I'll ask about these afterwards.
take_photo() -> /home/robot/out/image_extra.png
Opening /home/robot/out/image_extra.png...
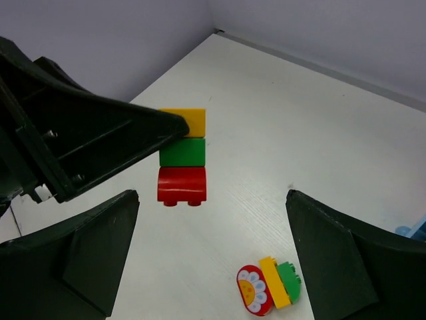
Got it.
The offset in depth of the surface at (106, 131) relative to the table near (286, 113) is -0.375m.
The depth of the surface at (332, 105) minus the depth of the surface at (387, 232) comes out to 0.428m.
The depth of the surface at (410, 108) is 0.462m.
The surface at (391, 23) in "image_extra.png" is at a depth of 0.436m.
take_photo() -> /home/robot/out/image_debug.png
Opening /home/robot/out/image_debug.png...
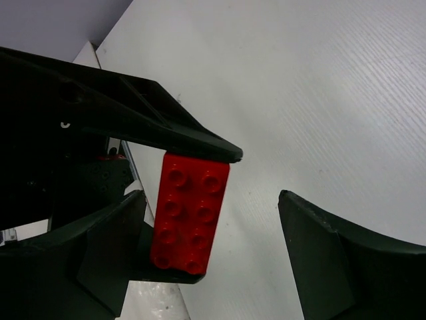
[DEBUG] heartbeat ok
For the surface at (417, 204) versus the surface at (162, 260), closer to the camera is the surface at (162, 260).
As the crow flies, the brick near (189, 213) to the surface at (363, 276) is 0.081m.
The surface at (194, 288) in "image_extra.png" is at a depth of 0.400m.
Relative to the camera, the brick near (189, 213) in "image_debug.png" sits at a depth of 0.129m.
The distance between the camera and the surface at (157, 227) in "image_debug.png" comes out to 0.132m.
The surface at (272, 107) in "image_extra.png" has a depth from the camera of 0.552m.
